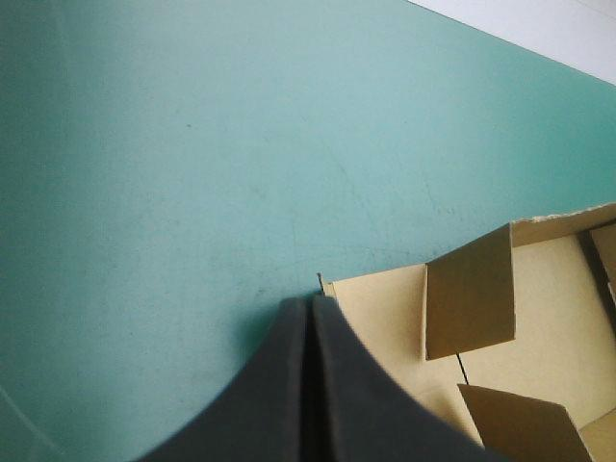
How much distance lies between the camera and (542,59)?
69.4 centimetres

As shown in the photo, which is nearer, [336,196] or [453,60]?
[336,196]

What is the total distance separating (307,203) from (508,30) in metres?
0.472

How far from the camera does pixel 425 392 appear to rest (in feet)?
1.234

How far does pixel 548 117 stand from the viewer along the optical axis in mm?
636

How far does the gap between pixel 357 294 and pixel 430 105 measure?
0.853 feet

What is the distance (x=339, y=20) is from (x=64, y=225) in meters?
0.359

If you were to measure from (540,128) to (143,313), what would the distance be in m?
0.537

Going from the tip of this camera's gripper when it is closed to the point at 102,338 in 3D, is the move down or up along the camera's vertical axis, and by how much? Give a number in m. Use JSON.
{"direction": "down", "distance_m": 0.050}

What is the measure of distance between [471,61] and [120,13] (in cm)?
42.2

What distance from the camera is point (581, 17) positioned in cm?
80.5

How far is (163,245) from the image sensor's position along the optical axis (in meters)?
0.337

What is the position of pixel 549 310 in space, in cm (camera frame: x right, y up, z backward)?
(24.3, -10.3, -47.8)

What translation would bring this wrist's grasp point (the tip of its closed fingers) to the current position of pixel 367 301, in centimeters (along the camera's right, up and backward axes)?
(4.9, -4.5, -26.4)

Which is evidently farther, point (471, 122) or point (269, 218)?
point (471, 122)

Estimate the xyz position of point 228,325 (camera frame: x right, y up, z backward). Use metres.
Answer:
(-0.053, -0.084, -0.336)

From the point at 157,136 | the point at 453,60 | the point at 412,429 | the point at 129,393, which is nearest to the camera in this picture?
the point at 412,429

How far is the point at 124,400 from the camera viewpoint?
0.290 metres

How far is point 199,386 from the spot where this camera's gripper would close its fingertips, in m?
0.221

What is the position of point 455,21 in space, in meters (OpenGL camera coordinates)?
(0.199, 0.244, -0.629)

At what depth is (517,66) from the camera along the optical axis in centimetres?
65.3

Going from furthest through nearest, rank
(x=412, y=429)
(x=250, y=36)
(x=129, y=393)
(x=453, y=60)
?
(x=453, y=60), (x=250, y=36), (x=129, y=393), (x=412, y=429)

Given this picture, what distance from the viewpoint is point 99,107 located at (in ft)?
1.170

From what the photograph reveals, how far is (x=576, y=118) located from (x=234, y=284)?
56.3 cm

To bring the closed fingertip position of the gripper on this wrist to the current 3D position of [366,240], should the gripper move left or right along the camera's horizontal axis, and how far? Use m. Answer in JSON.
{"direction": "right", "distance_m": 0.053}

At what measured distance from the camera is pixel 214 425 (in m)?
0.067

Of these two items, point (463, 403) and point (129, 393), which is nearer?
point (129, 393)
